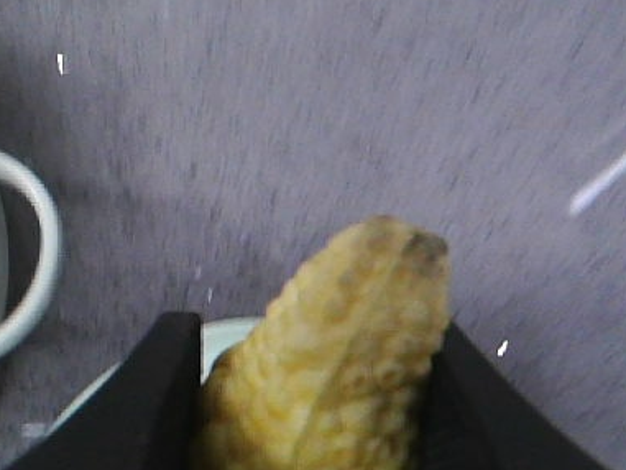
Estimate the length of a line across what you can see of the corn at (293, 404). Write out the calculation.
Real size ≈ 2.6 cm
Edge pixels: (202, 391), (415, 423)
Size in the image = √((415 - 202)² + (423 - 391)²) = 215 px
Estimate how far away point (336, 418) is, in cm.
9.0
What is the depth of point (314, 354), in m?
0.10
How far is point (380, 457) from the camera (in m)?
0.08
